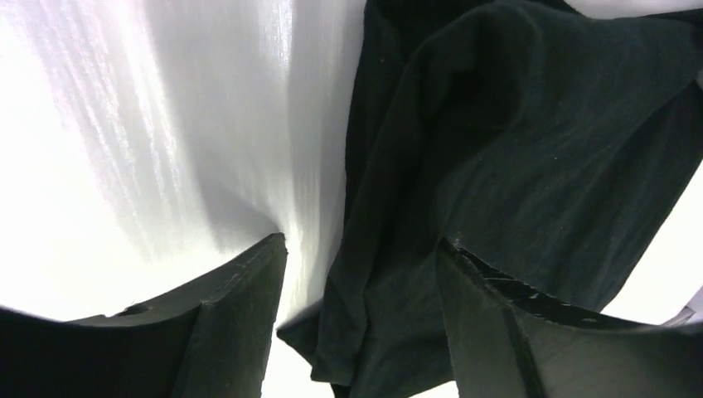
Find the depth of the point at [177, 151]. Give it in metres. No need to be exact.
Roughly 0.12 m.
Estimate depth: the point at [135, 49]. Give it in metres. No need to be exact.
Roughly 0.10 m.
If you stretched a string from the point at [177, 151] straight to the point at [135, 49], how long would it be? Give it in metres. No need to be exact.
Roughly 0.03 m.
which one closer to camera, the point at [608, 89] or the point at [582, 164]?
The point at [608, 89].
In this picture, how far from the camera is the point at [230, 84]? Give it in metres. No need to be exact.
Roughly 0.11 m.
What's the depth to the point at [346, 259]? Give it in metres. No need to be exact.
Roughly 0.16 m.
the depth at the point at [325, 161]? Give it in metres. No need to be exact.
Roughly 0.14 m.
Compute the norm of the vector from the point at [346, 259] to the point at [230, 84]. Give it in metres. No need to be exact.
Roughly 0.09 m.
